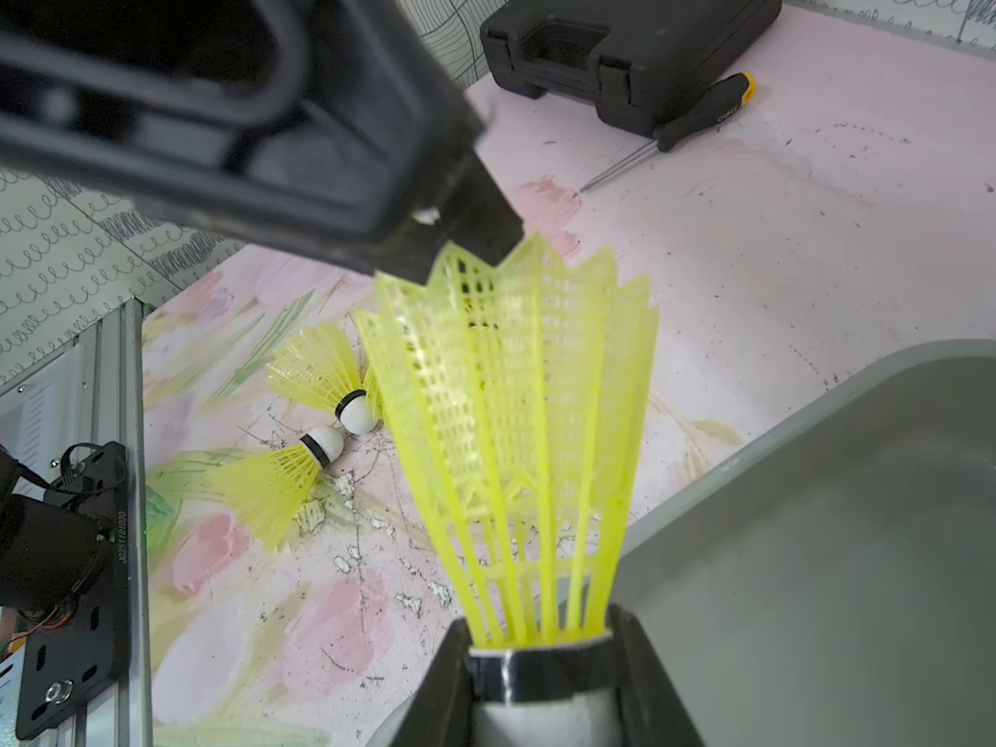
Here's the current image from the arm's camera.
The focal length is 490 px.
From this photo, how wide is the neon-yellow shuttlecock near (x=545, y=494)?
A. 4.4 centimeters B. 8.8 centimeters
A
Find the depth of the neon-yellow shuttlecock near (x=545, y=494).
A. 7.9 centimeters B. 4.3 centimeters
A
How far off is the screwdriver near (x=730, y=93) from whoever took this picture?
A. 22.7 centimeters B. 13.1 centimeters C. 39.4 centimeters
C
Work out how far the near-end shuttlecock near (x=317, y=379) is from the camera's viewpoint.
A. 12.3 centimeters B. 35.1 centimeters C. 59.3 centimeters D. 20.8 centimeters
B
